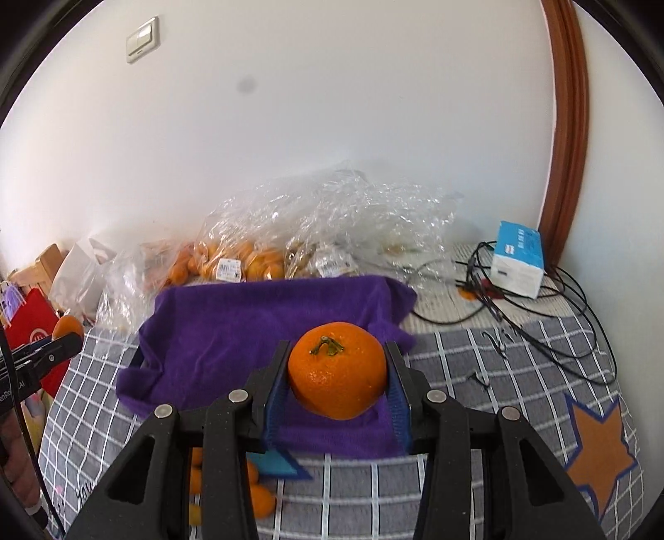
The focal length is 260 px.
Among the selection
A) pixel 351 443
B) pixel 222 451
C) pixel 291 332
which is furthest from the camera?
pixel 291 332

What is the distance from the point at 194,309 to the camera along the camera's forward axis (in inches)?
13.76

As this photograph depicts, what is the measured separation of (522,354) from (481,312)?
0.09 metres

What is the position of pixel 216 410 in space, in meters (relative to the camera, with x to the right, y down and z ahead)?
(-0.036, 0.039, 0.064)

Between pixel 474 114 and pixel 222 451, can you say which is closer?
pixel 222 451

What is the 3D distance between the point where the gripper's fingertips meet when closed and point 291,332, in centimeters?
19.8

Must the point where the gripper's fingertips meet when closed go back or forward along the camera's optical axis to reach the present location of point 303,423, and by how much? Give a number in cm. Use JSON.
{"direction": "forward", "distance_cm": 9.4}

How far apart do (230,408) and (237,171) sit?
444mm

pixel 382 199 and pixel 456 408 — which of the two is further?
pixel 382 199

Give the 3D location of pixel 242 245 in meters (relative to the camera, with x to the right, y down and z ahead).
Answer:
(-0.162, -0.064, 0.417)

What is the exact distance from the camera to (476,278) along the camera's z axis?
1.108 ft

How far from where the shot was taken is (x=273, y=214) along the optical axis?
408mm

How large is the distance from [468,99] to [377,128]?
6.96 inches

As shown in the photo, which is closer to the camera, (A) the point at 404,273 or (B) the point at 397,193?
(B) the point at 397,193

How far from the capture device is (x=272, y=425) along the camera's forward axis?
0.227ft

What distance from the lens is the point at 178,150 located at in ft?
1.24

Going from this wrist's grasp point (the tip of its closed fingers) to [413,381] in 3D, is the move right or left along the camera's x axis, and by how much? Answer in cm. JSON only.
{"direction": "right", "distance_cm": 2.6}

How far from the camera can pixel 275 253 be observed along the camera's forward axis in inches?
16.45

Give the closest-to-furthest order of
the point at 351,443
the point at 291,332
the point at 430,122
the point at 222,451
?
the point at 222,451
the point at 351,443
the point at 291,332
the point at 430,122

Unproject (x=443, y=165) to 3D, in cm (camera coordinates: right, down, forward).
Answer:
(18.5, -20.5, 38.5)

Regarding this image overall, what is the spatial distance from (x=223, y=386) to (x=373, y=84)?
477 mm

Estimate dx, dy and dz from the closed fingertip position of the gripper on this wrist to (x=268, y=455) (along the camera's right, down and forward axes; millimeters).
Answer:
(-68, 131, 72)

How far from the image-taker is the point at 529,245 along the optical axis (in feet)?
1.08

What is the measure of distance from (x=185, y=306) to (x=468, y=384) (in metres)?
0.40

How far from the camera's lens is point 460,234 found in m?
0.46

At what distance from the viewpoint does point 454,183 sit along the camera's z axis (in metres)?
0.40

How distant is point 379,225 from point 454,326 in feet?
0.61
